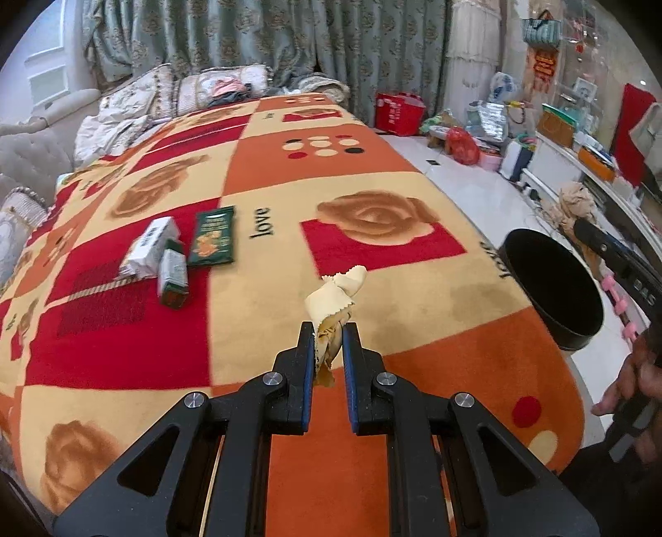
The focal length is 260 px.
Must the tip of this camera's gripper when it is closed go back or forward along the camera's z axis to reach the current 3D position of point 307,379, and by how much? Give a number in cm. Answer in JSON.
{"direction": "back", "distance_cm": 5.2}

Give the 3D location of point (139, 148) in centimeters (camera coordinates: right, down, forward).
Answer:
(-60.3, -39.0, 58.5)

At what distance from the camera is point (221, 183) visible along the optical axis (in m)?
0.355

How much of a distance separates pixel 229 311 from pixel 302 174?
242 mm

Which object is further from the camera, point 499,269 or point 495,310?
point 499,269

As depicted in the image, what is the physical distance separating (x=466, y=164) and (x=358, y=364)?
6.447 feet

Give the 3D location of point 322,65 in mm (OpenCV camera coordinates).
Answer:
(-38, -1543, 1459)

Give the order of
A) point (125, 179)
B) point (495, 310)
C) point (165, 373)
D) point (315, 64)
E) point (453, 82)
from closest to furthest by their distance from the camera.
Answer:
point (165, 373), point (495, 310), point (125, 179), point (315, 64), point (453, 82)

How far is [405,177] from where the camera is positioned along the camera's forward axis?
14.19 inches

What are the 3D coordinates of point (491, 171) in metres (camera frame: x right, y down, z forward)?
(1.252, -0.751, 1.541)

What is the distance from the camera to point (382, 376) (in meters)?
0.076

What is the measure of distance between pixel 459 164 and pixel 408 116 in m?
0.617

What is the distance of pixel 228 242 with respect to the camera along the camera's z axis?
0.827 feet

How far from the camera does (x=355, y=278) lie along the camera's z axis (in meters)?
0.152

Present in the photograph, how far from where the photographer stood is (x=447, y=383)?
16.0cm

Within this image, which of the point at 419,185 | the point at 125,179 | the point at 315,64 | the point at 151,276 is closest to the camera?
the point at 151,276

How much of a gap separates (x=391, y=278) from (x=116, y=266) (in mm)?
327

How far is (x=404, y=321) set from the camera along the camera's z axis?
0.196 metres

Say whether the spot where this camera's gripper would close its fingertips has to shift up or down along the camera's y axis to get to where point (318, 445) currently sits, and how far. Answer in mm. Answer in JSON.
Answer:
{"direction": "down", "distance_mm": 77}

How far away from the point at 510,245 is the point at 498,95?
207.7 cm

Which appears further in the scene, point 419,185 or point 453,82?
point 453,82

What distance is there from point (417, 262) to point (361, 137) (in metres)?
0.359

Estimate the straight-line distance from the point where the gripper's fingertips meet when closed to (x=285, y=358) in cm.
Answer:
4.2

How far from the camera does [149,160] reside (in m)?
0.486

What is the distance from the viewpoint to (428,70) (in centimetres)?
166.2

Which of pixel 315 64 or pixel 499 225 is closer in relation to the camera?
pixel 499 225

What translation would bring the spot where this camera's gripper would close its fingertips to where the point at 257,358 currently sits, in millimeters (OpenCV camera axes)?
(-52, 31, 47)
